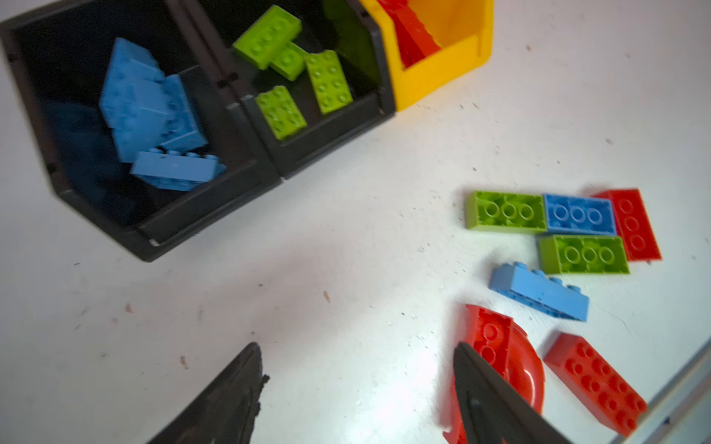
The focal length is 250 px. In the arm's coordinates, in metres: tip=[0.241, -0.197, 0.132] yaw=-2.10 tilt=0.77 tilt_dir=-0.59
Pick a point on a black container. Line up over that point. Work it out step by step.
Black container: pixel (67, 34)
Spot straight below the gripper: (347, 328)
Gap right in the image: about -0.221 m
Gap up in the image: about 0.207 m
Image right, in the arm's axes = (cos(yaw), sin(yaw)) = (cos(-2.10), sin(-2.10)) = (-0.505, -0.863)
Image up, in the arm's axes = (-sin(yaw), cos(yaw)) = (0.863, -0.505)
Move = gap right * image right + gap up * image up = -0.221 * (-0.505, -0.863) + 0.207 * (0.863, -0.505) = (0.290, 0.086) m
Target = tip + move = (0.241, -0.197) + (0.290, 0.086) = (0.531, -0.111) m
Length of the move = sqrt(0.290^2 + 0.086^2) = 0.302 m
Lined up before the move (within 0.02 m)? 0.302 >= 0.02, so no
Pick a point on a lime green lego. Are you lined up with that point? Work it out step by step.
Lime green lego: pixel (568, 253)
Spot straight below the gripper: (347, 328)
Gap right in the image: about 0.199 m
Gap up in the image: about 0.056 m
Image right, in the arm's axes = (cos(yaw), sin(yaw)) = (cos(-2.10), sin(-2.10)) = (-0.505, -0.863)
Image up, in the arm's axes = (-sin(yaw), cos(yaw)) = (0.863, -0.505)
Move = gap right * image right + gap up * image up = 0.199 * (-0.505, -0.863) + 0.056 * (0.863, -0.505) = (-0.052, -0.200) m
Target = tip + move = (0.241, -0.197) + (-0.052, -0.200) = (0.189, -0.397) m
Length of the move = sqrt((-0.052)^2 + (-0.200)^2) = 0.207 m
Lined up (within 0.02 m)? 0.207 >= 0.02, so no
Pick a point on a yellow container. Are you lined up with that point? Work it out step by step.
Yellow container: pixel (457, 22)
Spot straight below the gripper: (347, 328)
Gap right in the image: about 0.112 m
Gap up in the image: about 0.278 m
Image right, in the arm's axes = (cos(yaw), sin(yaw)) = (cos(-2.10), sin(-2.10)) = (-0.505, -0.863)
Image up, in the arm's axes = (-sin(yaw), cos(yaw)) = (0.863, -0.505)
Move = gap right * image right + gap up * image up = 0.112 * (-0.505, -0.863) + 0.278 * (0.863, -0.505) = (0.183, -0.237) m
Target = tip + move = (0.241, -0.197) + (0.183, -0.237) = (0.424, -0.434) m
Length of the move = sqrt(0.183^2 + (-0.237)^2) = 0.299 m
Lined up (within 0.02 m)? 0.299 >= 0.02, so no
